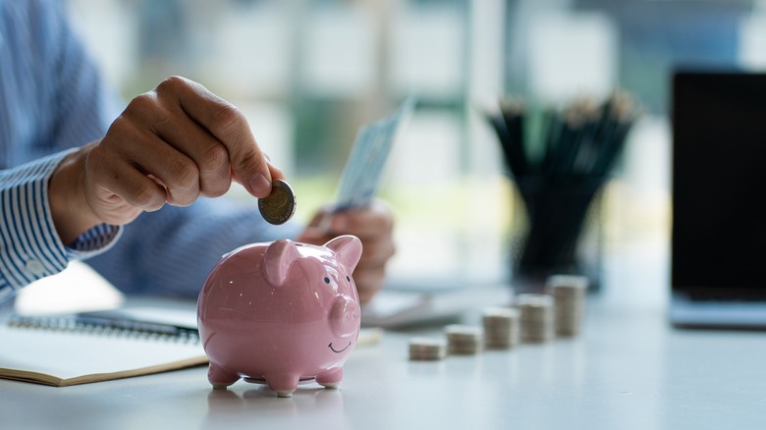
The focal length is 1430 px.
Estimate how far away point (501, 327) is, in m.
1.007
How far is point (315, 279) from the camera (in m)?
0.816
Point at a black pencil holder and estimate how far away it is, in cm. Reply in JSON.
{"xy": [556, 232], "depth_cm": 136.2}
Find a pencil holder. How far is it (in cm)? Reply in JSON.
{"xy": [559, 185], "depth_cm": 136.5}
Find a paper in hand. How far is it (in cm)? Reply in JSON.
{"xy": [370, 158], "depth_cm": 107.0}
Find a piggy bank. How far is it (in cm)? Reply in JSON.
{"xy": [282, 314], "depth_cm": 80.4}
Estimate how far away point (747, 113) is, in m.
1.180
